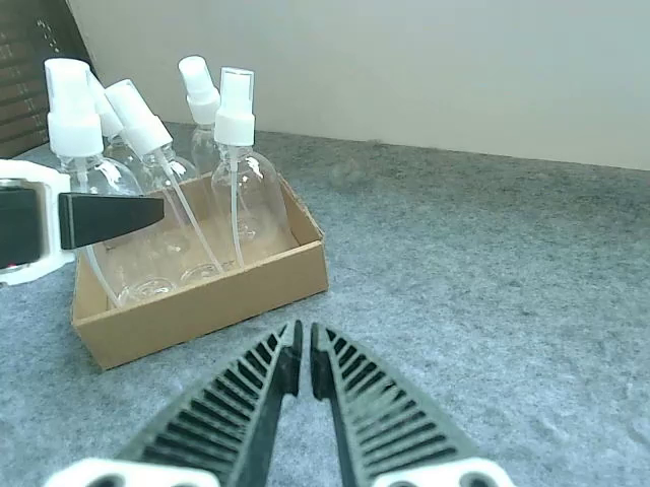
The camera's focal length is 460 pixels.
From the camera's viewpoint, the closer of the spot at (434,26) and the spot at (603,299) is the spot at (603,299).
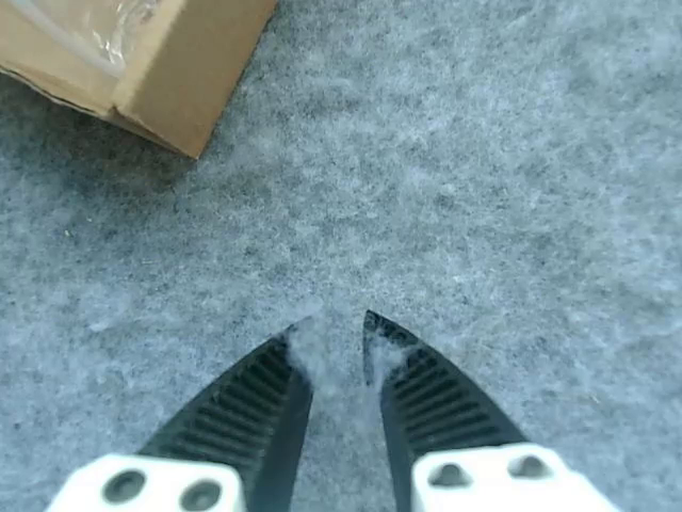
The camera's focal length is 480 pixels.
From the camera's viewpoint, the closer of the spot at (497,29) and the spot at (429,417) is the spot at (429,417).
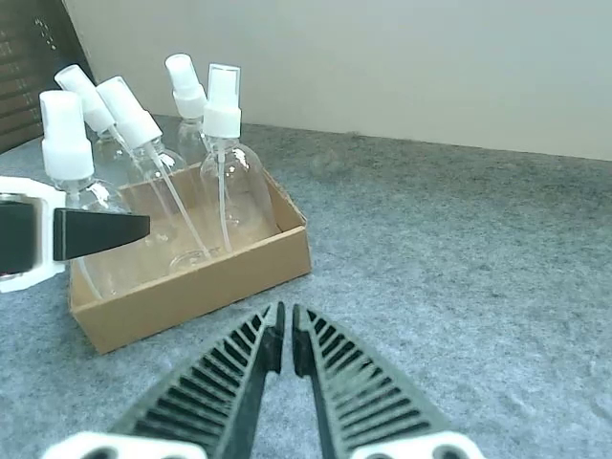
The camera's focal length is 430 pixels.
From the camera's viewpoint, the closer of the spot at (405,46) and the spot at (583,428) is the spot at (583,428).
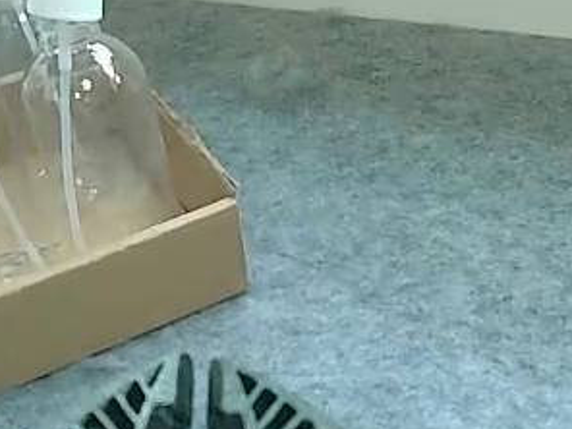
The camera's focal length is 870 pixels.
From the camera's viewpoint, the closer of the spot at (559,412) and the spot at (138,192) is the spot at (559,412).
